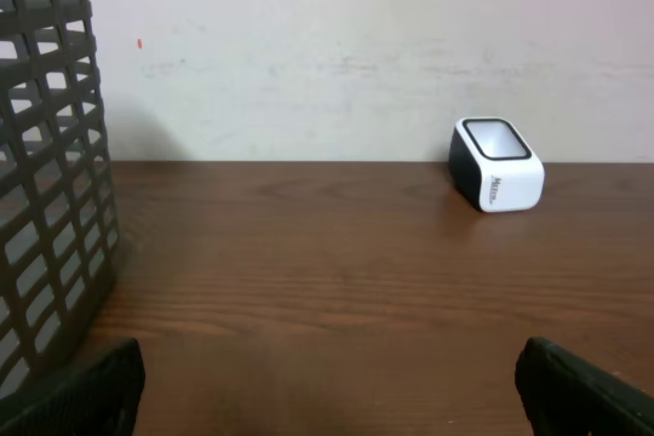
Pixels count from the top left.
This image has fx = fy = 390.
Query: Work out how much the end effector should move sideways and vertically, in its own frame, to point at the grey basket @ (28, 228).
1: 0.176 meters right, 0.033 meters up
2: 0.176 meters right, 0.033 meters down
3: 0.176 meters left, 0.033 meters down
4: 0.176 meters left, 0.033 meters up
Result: 3
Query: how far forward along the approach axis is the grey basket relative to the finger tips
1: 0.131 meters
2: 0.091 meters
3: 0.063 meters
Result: 1
